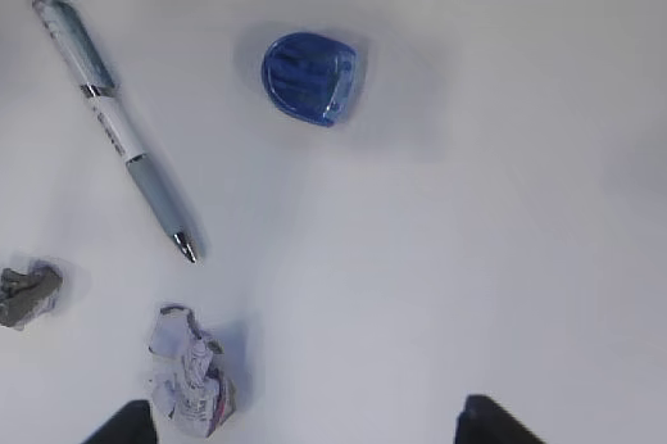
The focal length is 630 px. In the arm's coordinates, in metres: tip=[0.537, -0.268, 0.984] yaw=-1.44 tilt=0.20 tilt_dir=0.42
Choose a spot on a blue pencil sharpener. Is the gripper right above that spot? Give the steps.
Blue pencil sharpener: at (308, 69)
Where the gripper would land: (318, 244)
Offset right in the image ≈ -0.004 m
Offset up in the image ≈ 0.080 m
Image right, in the arm's axes = (cos(yaw), sin(yaw)) = (cos(-1.44), sin(-1.44)) = (0.130, -0.991)
Image up, in the arm's axes = (-sin(yaw), cos(yaw)) = (0.991, 0.130)
Move = offset right × image right + offset up × image up = -0.004 × (0.130, -0.991) + 0.080 × (0.991, 0.130) = (0.079, 0.014) m
Target = tip + move = (0.537, -0.268) + (0.079, 0.014) = (0.616, -0.254) m
Length of the move = √(0.079² + 0.014²) = 0.080 m
Lined up (within 0.02 m)? 0.080 ≥ 0.02, so no
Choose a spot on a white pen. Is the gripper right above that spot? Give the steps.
White pen: at (63, 22)
Where the gripper would land: (318, 244)
Offset right in the image ≈ -0.116 m
Offset up in the image ≈ 0.102 m
Image right, in the arm's axes = (cos(yaw), sin(yaw)) = (cos(-1.44), sin(-1.44)) = (0.130, -0.991)
Image up, in the arm's axes = (-sin(yaw), cos(yaw)) = (0.991, 0.130)
Move = offset right × image right + offset up × image up = -0.116 × (0.130, -0.991) + 0.102 × (0.991, 0.130) = (0.086, 0.128) m
Target = tip + move = (0.537, -0.268) + (0.086, 0.128) = (0.623, -0.140) m
Length of the move = √(0.086² + 0.128²) = 0.154 m
Lined up (within 0.02 m)? 0.154 ≥ 0.02, so no
